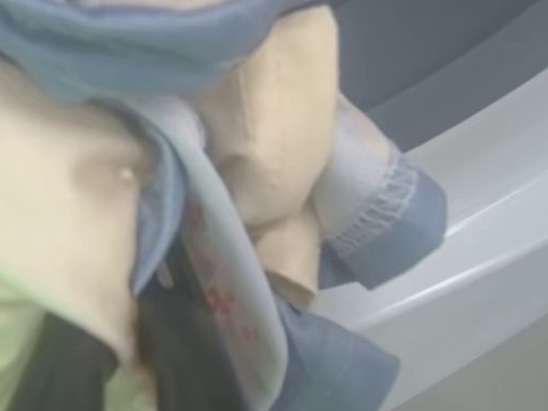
1. What distance is pixel (x=491, y=245) from the camera at? Roughly is fine. Answer in a sentence.
In camera coordinates, pixel (x=491, y=245) has a depth of 20 cm.
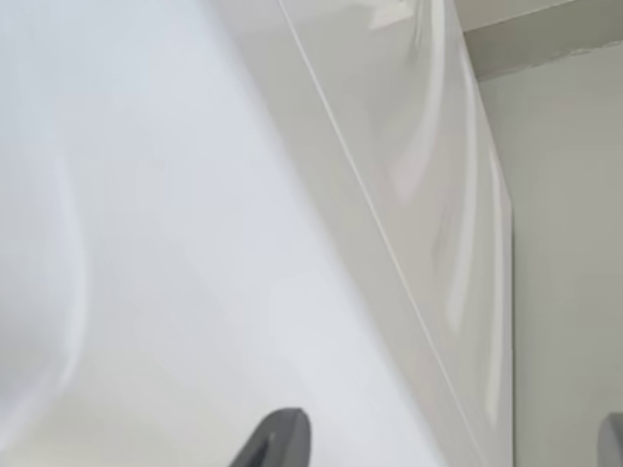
2. What distance is pixel (x=455, y=327) from the camera at? Roughly is fine. Answer in a sentence.
In camera coordinates, pixel (x=455, y=327) has a depth of 40 cm.
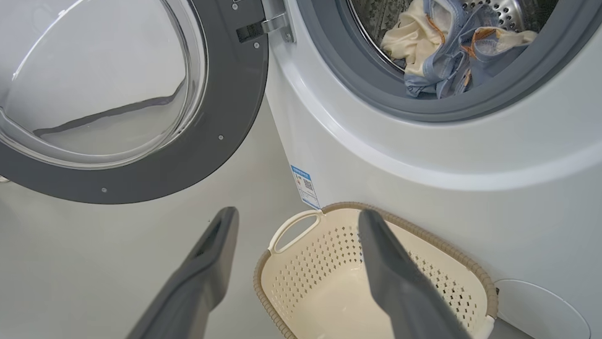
3. What distance is the basket located at (x=314, y=259) from the camera at? Roughly is fine. Answer in a sentence.
In camera coordinates, the basket located at (x=314, y=259) has a depth of 52 cm.
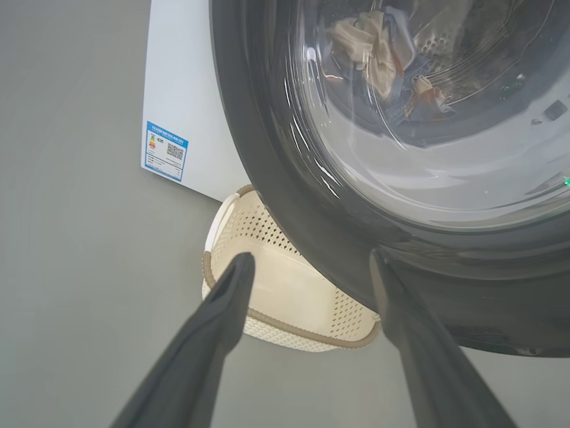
4. What distance is the blue label located at (x=166, y=150) from the camera at? Roughly is fine. Answer in a sentence.
In camera coordinates, the blue label located at (x=166, y=150) has a depth of 50 cm.
